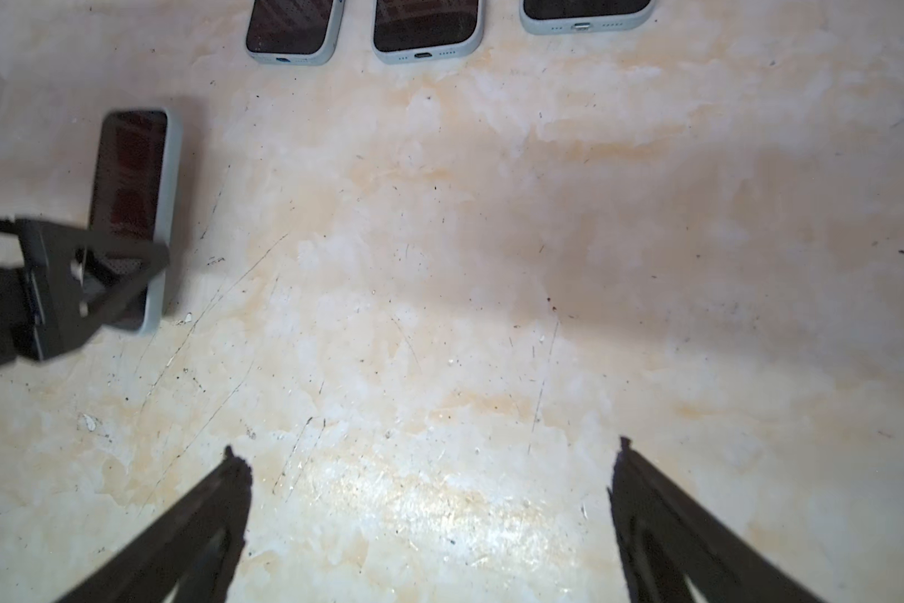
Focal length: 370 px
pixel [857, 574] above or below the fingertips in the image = below
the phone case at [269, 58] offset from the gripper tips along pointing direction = 0.25 meters
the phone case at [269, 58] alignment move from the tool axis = 0.11 meters to the left / 0.10 meters up
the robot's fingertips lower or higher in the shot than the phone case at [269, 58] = lower
